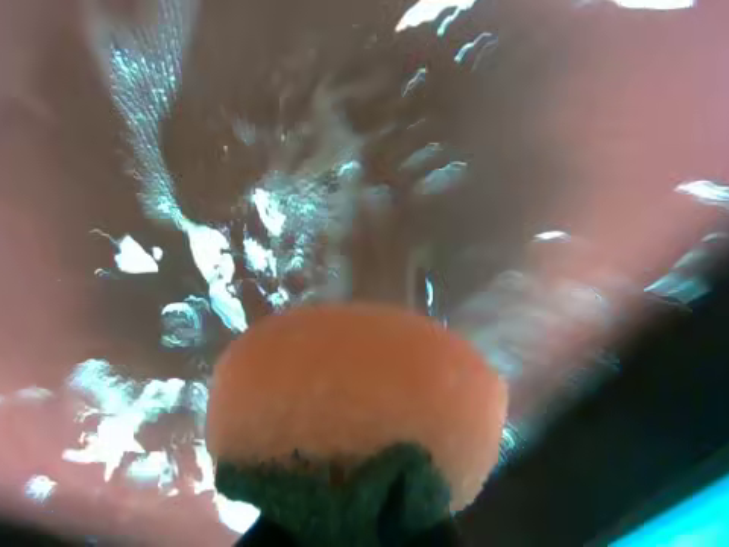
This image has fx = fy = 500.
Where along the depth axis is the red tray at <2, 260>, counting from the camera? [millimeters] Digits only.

110

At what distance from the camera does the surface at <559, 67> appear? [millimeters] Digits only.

94

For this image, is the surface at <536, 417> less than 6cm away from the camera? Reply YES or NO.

NO

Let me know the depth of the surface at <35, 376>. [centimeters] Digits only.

13.1

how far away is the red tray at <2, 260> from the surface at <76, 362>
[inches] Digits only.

1.3

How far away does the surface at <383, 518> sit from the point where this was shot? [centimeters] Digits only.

6.1

